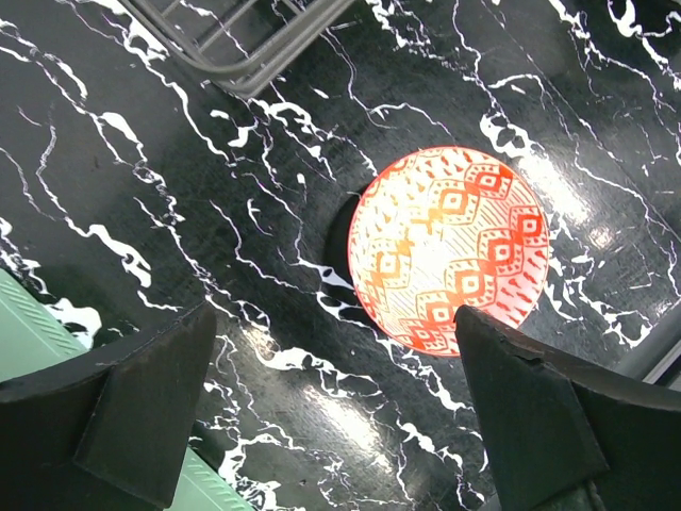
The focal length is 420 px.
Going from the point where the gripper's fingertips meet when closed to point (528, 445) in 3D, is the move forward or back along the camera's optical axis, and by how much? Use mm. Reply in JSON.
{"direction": "back", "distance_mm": 54}

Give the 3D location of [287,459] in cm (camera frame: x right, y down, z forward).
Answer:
(-3.7, 13.6, 28.2)

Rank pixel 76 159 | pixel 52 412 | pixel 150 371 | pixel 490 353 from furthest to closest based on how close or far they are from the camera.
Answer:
pixel 76 159 > pixel 490 353 > pixel 150 371 > pixel 52 412

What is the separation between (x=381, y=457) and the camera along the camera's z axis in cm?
28.8

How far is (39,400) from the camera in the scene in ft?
0.198

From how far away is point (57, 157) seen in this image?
0.265 m

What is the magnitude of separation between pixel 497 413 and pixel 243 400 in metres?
0.205

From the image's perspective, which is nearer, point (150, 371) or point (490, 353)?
point (150, 371)

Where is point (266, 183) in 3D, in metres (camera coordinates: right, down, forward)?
(-0.051, -0.051, 0.278)

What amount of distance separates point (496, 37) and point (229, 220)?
0.747ft

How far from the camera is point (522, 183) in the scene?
0.236m

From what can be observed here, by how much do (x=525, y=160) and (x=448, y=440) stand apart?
0.207 m

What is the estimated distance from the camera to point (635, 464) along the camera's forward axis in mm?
63

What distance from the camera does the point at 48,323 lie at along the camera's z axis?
0.256 meters

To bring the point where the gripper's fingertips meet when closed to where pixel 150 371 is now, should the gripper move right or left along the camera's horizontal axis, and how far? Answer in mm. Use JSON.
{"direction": "left", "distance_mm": 43}

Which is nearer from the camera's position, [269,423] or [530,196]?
[530,196]

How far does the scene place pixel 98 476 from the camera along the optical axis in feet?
0.249

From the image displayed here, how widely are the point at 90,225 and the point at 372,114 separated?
201mm

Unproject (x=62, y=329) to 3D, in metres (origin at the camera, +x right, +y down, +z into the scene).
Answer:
(-0.179, 0.045, 0.262)

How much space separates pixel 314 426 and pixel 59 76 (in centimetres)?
28.5

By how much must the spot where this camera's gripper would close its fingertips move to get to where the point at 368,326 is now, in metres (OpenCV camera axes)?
(0.020, 0.027, 0.137)

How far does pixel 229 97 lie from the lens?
0.903ft

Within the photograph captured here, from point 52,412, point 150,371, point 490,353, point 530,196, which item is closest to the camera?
point 52,412

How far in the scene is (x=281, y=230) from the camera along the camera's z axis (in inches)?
11.00

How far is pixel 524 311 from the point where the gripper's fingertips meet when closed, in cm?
13.9

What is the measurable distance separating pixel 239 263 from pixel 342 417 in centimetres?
12.7
